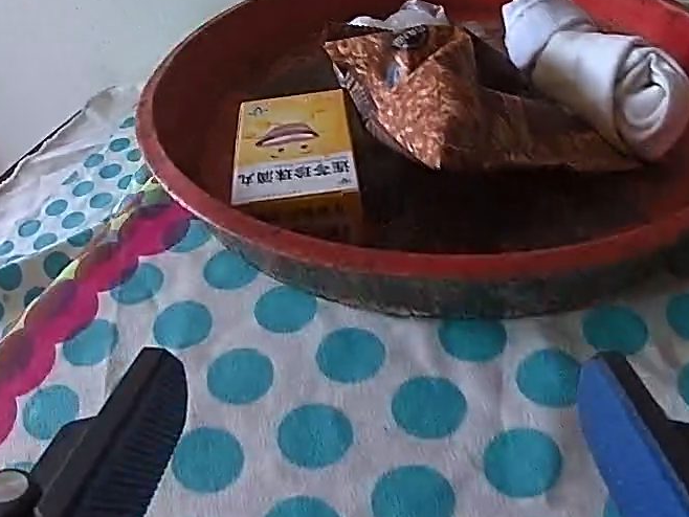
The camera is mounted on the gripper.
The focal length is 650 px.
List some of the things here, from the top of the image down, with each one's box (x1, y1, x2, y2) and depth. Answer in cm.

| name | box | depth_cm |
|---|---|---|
| brown snack bag | [324, 24, 638, 172] | 24.6 |
| yellow medicine box | [230, 90, 361, 241] | 26.3 |

